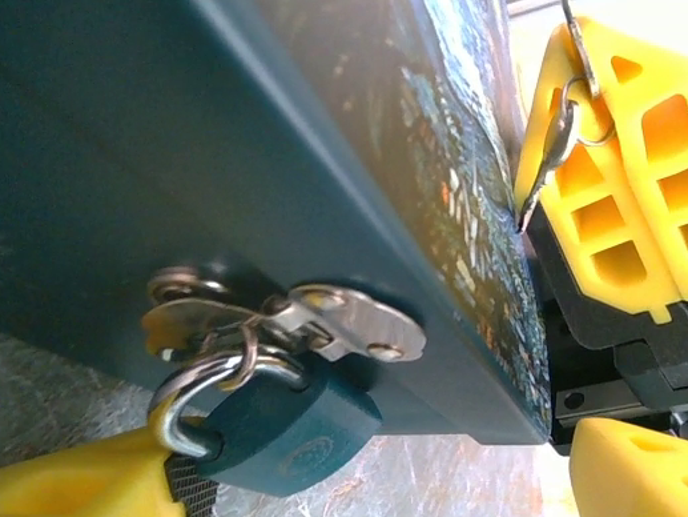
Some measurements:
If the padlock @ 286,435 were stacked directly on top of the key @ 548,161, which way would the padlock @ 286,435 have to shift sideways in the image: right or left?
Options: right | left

right

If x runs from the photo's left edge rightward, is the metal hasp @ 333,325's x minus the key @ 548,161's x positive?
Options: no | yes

no

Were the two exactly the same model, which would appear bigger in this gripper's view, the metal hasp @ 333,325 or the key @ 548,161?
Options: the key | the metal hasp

the metal hasp

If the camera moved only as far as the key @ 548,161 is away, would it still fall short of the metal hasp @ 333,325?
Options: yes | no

no

